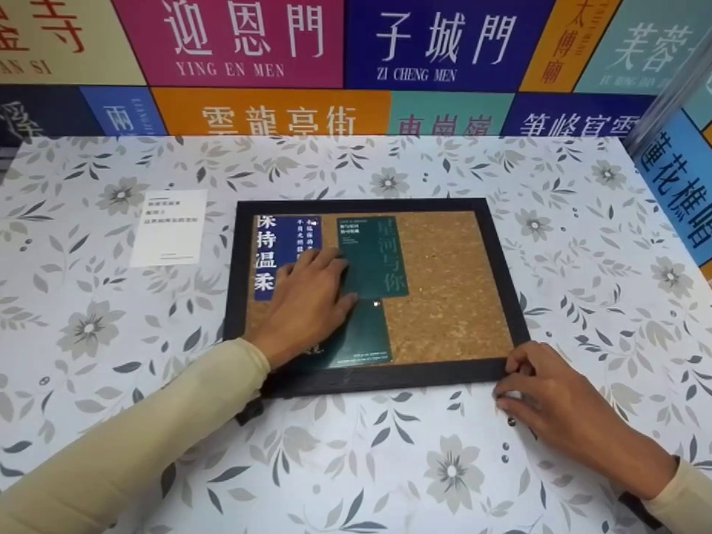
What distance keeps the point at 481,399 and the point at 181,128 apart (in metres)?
0.638

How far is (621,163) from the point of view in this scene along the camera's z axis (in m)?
0.719

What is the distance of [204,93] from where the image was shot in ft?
2.128

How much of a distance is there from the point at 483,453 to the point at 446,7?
0.599 meters

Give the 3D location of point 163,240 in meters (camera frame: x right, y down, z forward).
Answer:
(-0.275, -0.037, 0.579)

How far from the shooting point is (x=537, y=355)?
43.6 centimetres

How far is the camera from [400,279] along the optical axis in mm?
546

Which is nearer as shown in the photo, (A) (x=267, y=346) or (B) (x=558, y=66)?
(A) (x=267, y=346)

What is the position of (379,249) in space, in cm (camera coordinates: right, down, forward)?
(3.5, -2.5, 57.0)

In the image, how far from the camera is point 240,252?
1.830 ft

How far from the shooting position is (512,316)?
0.522 metres

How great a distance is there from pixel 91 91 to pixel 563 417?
784mm

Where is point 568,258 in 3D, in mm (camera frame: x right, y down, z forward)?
(335, -13, 596)

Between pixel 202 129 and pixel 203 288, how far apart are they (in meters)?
0.309

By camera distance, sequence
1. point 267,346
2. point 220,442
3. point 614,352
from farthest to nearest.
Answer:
point 614,352, point 220,442, point 267,346

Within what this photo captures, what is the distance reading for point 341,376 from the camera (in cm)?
47.5

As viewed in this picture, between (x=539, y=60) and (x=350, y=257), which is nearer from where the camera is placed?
(x=350, y=257)

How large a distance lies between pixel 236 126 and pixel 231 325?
37.3 centimetres

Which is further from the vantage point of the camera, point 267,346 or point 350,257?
point 350,257

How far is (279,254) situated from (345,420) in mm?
241

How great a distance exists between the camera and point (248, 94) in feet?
2.145

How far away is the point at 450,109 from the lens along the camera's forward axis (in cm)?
69.7

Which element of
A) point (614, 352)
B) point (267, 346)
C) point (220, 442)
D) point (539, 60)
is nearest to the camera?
point (267, 346)
